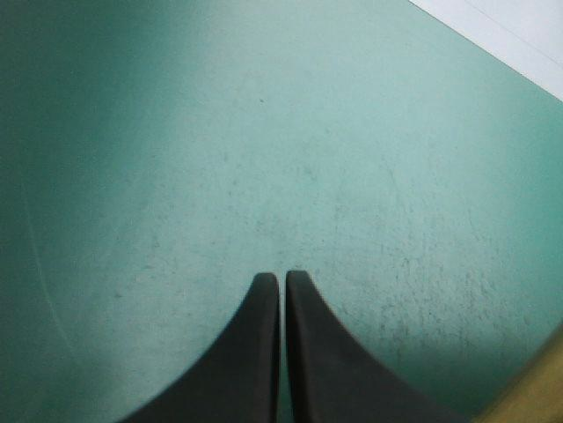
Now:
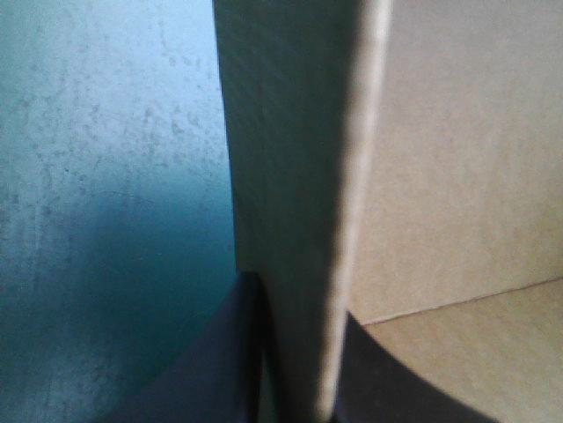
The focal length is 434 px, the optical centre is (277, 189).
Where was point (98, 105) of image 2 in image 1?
[439, 287]
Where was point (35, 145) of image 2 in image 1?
[411, 312]
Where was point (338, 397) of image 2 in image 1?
on the gripper
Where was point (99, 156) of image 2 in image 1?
[442, 325]
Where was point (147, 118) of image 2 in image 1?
[464, 300]
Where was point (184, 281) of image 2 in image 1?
out of view
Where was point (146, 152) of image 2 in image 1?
[465, 325]
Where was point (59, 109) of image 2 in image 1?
[422, 288]
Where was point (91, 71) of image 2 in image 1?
[435, 263]
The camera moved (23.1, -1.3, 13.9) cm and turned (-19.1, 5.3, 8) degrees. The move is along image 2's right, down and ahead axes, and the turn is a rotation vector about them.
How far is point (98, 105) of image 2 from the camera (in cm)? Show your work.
Same point in image 1: (439, 287)
Lens distortion: small
With the camera's turn undone = (439, 287) rotated by (19.1, -5.3, -8) degrees = (395, 120)
Disparity in x = 395 - 98 = 297 px
Pixels from centre = 395 - 277 = 118 px
Depth = (focal length · move right - pixels from centre · move ahead) / disparity = (434 · 23.1 - 118 · 13.9) / 297 = (10025.4 - 1640.2) / 297 = 8385.2 / 297 = 28.2 cm
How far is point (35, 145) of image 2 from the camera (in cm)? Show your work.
Same point in image 1: (411, 312)
Lens distortion: small
With the camera's turn undone = (411, 312) rotated by (19.1, -5.3, -8) degrees = (370, 147)
Disparity in x = 370 - 35 = 335 px
Pixels from centre = 370 - 277 = 93 px
Depth = (focal length · move right - pixels from centre · move ahead) / disparity = (434 · 23.1 - 93 · 13.9) / 335 = (10025.4 - 1292.7) / 335 = 8732.7 / 335 = 26.1 cm
